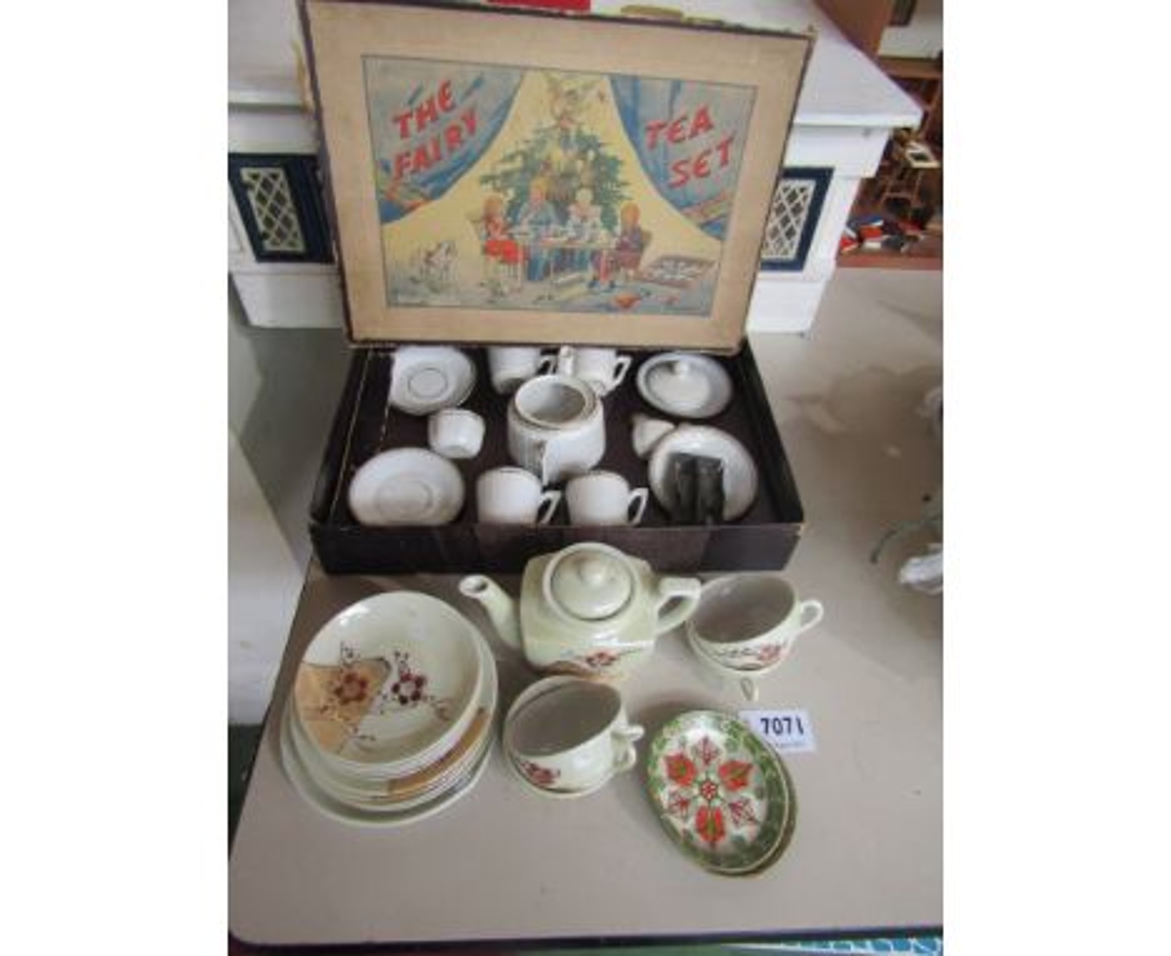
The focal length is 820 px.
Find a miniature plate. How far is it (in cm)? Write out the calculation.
Position in the image: (411, 779)
Edge pixels: (321, 789), (491, 727)
Size in the image = √((491 - 321)² + (789 - 727)²) = 181 px
True size ≈ 9.9 cm
Distance = focal length · true size / size in the image = 820 · 9.9 / 181 = 44.9 cm
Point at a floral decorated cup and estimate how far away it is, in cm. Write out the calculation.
Position in the image: (569, 737)
Edge pixels: (504, 732), (636, 739)
Size in the image = √((636 - 504)² + (739 - 732)²) = 132 px
True size ≈ 7.8 cm
Distance = focal length · true size / size in the image = 820 · 7.8 / 132 = 48.5 cm
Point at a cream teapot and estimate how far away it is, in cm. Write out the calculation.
Position in the image: (586, 611)
Edge pixels: (464, 594), (694, 609)
Size in the image = √((694 - 464)² + (609 - 594)²) = 230 px
True size ≈ 13.3 cm
Distance = focal length · true size / size in the image = 820 · 13.3 / 230 = 47.4 cm
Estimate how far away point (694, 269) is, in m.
0.611
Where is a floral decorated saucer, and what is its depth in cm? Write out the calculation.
Position in the image: (721, 792)
Edge pixels: (674, 719), (769, 864)
Size in the image = √((769 - 674)² + (864 - 719)²) = 173 px
True size ≈ 10.2 cm
Distance = focal length · true size / size in the image = 820 · 10.2 / 173 = 48.3 cm
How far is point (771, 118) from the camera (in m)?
0.548
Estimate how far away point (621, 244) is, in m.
0.598
